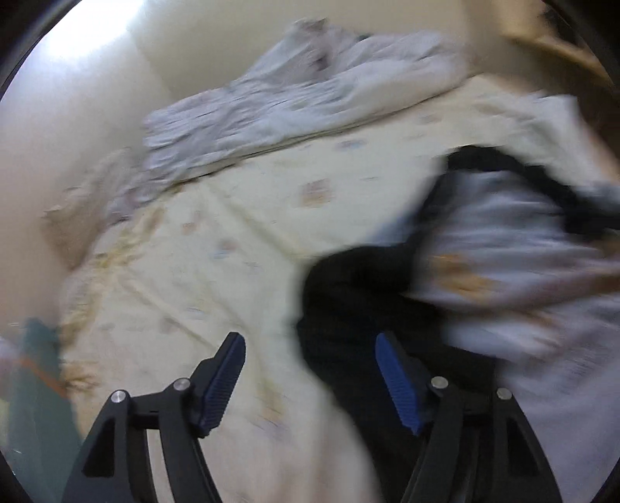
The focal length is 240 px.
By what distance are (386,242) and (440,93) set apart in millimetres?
479

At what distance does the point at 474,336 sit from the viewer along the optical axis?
0.526 ft

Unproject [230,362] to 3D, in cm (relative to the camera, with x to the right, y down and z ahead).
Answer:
(-3.3, 3.7, 9.0)

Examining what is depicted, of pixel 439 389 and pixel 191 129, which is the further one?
pixel 191 129

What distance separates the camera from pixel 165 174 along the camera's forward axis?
0.64 meters

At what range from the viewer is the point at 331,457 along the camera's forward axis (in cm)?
14.5

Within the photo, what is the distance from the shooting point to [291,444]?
159 millimetres

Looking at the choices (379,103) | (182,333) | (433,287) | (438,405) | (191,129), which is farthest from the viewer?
(191,129)

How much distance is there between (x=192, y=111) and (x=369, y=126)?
664 millimetres

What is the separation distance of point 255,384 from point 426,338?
15.6cm

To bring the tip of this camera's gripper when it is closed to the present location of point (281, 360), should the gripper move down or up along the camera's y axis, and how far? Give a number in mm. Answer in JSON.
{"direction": "down", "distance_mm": 48}

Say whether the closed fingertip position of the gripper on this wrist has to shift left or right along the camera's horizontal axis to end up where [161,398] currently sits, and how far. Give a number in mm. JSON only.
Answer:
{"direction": "left", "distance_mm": 50}

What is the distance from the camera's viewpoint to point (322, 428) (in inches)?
6.32

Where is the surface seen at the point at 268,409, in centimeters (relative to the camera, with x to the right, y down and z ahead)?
(-3.8, 12.2, 18.4)

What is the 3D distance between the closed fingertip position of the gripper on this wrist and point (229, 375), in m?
0.06

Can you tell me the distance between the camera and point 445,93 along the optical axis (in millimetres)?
382

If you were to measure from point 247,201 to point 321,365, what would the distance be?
32.6 cm

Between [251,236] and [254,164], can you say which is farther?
[254,164]

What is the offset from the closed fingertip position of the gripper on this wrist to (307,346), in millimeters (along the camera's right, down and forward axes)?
(-3, 31, 74)

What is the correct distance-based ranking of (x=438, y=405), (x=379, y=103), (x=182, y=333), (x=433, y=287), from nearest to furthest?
(x=438, y=405) < (x=433, y=287) < (x=182, y=333) < (x=379, y=103)

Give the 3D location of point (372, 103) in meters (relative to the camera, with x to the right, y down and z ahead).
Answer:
(0.124, -0.343, 0.388)

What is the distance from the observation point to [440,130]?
0.32m

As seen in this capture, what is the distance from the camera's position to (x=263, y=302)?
26.2 centimetres

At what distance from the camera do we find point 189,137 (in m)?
0.61

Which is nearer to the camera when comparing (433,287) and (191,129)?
(433,287)

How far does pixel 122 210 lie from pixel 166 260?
24.76 inches

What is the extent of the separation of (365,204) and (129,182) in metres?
1.00
